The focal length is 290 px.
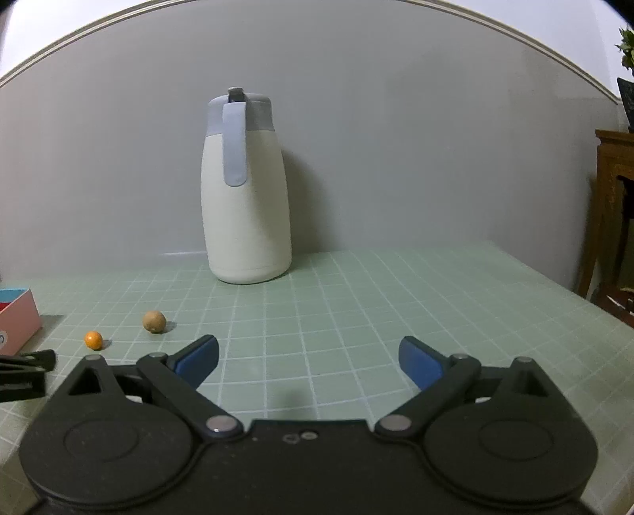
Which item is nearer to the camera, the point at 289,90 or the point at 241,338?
the point at 241,338

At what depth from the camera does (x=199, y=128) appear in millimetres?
459

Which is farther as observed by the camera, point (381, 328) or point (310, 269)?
point (310, 269)

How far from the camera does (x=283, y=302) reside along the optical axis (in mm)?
368

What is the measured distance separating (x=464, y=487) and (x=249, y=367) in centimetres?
23.8

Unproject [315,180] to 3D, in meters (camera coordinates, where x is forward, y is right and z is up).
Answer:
(0.512, 0.011, 0.159)

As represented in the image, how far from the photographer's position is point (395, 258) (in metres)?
0.501

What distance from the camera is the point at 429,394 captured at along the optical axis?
0.219ft

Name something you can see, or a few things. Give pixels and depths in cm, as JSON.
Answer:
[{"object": "green gridded worktop", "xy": [357, 309], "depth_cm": 34.3}, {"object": "white jug", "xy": [246, 198], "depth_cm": 37.4}]

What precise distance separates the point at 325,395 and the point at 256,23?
0.595 meters

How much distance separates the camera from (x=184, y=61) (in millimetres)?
411

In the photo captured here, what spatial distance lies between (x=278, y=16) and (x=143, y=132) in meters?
0.337

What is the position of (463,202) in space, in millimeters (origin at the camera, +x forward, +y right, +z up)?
(551, 325, 142)

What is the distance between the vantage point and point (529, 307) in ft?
1.006

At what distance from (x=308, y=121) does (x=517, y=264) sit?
461 mm

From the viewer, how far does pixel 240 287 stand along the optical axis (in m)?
0.415

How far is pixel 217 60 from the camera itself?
0.418 meters

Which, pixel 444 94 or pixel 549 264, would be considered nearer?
pixel 444 94
